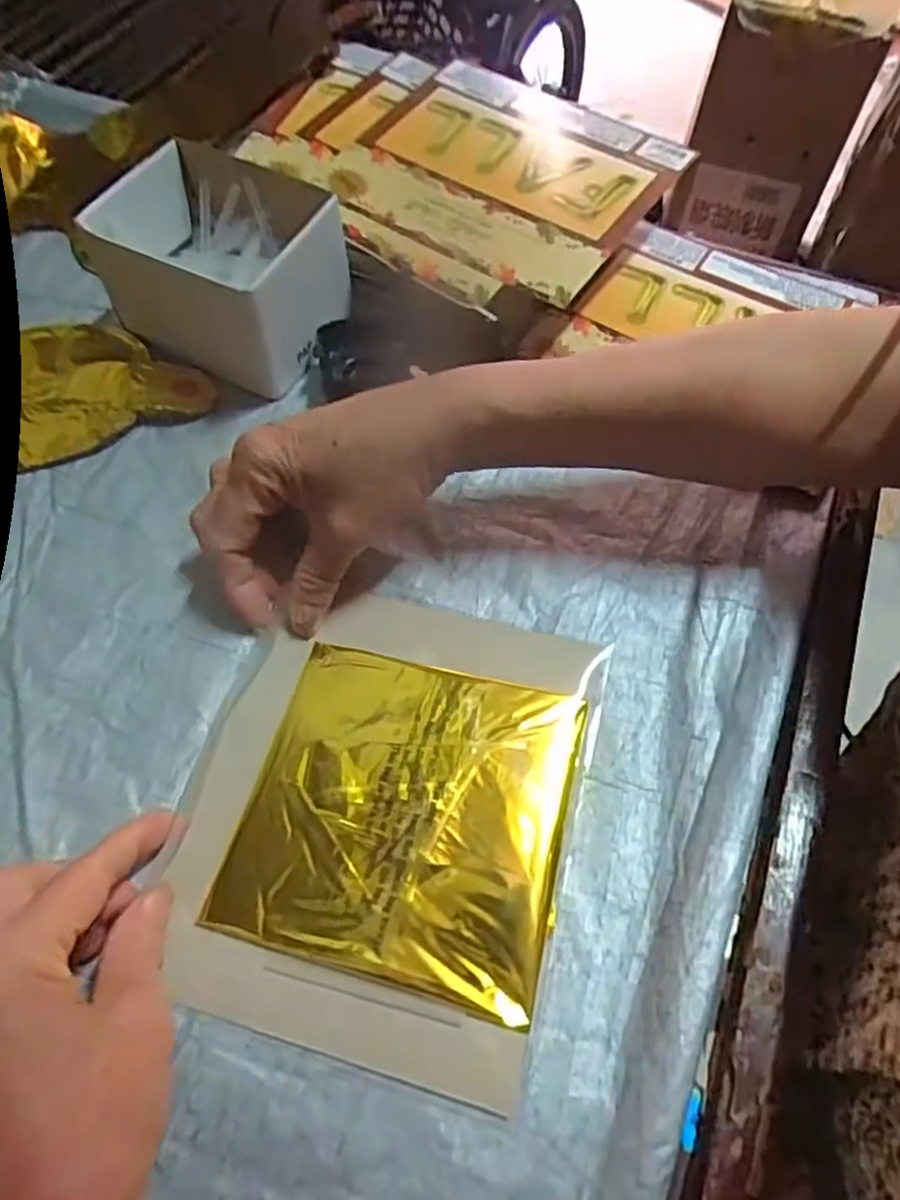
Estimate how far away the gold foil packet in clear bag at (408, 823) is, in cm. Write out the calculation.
Endpoints: (432, 606), (336, 1061)
Physical size ≈ 20.6 cm
Size in pixels = √((432 - 336)² + (1061 - 606)²) = 465 px
Focal length ≈ 720 px
Depth = focal length × physical size / size in pixels = 720 × 20.6 / 465 = 31.9 cm
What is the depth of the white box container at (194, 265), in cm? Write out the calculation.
Endpoints: (93, 200), (343, 319)
Physical size ≈ 16.5 cm
Size in pixels = √((343 - 93)² + (319 - 200)²) = 277 px
Depth = focal length × physical size / size in pixels = 720 × 16.5 / 277 = 42.9 cm
